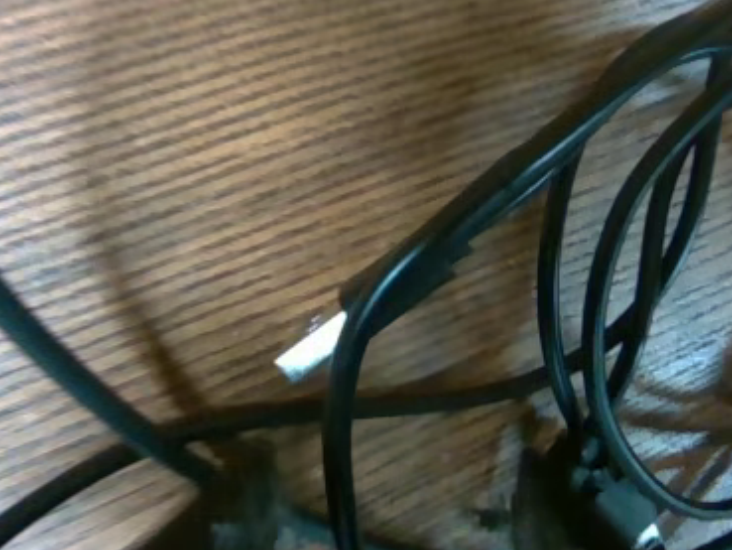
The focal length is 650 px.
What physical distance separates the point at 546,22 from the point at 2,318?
9.8 centimetres

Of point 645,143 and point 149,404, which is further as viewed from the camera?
point 645,143

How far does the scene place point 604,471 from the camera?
4.91 inches

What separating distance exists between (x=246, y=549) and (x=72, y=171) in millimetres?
56

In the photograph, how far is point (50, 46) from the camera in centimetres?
8.8

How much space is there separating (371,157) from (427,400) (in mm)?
43

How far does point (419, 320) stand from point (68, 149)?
0.198 ft

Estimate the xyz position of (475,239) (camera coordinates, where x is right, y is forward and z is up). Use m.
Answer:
(0.019, 0.112, 0.006)

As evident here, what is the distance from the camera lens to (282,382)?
0.106 metres

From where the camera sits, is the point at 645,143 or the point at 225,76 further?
the point at 645,143

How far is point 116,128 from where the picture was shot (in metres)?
0.093

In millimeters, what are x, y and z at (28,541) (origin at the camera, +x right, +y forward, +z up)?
(-49, 98, -39)

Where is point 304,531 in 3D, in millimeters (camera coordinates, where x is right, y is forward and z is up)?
(-10, 112, -43)

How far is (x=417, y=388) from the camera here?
114mm

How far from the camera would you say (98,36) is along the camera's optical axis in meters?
0.090

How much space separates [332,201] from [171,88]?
0.096 ft

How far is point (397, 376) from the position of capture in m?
0.112

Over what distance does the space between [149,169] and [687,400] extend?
11.6cm

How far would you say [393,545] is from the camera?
0.117 meters

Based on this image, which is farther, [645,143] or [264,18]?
[645,143]

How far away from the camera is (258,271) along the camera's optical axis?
0.335ft
